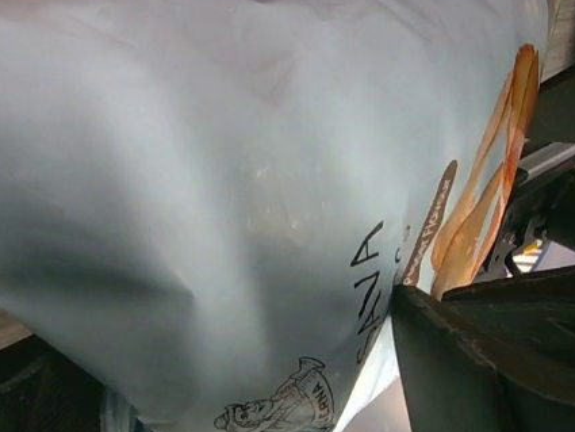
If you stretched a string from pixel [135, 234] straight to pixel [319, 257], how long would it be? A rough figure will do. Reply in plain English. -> Around 37 mm, point to point.
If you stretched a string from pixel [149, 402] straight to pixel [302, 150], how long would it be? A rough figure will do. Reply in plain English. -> Around 53 mm, point to point.
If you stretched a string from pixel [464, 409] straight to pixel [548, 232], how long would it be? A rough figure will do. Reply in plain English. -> Around 417 mm, point to point.
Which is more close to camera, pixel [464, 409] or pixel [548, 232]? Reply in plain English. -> Pretty sure it's pixel [464, 409].
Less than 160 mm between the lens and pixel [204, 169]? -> Yes
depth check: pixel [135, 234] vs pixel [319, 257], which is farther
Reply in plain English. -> pixel [319, 257]
